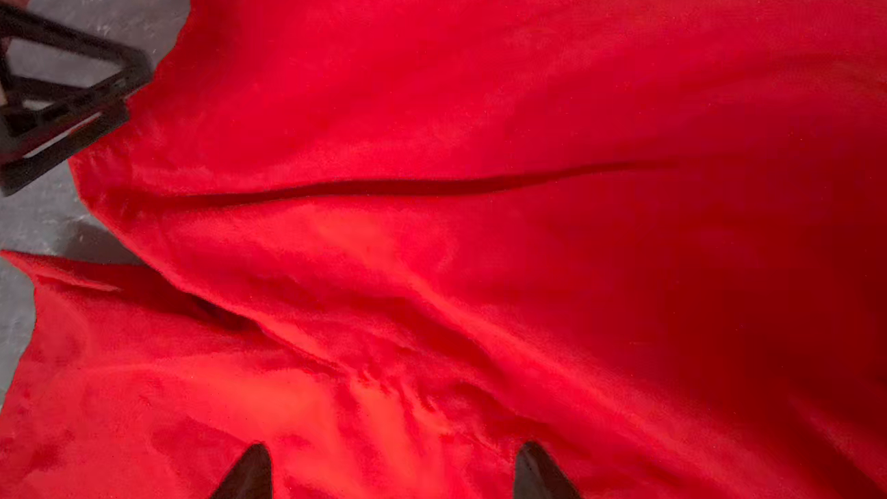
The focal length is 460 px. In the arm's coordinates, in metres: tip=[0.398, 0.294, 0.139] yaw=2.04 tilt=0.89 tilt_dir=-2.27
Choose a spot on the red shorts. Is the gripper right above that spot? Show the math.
Red shorts: at (519, 107)
Where the gripper would land: (501, 422)
Offset right in the image ~ 0.021 m
Offset up in the image ~ 0.133 m
Image right, in the arm's axes = (cos(yaw), sin(yaw)) = (cos(2.04), sin(2.04)) = (-0.452, 0.892)
Image up, in the arm's axes = (-sin(yaw), cos(yaw)) = (-0.892, -0.452)
Move = offset right * image right + offset up * image up = 0.021 * (-0.452, 0.892) + 0.133 * (-0.892, -0.452) = (-0.128, -0.041) m
Goal = tip + move = (0.398, 0.294) + (-0.128, -0.041) = (0.270, 0.253) m
Distance to move = sqrt((-0.128)**2 + (-0.041)**2) = 0.134 m
Lined up (within 0.02 m)? 0.134 >= 0.02, so no
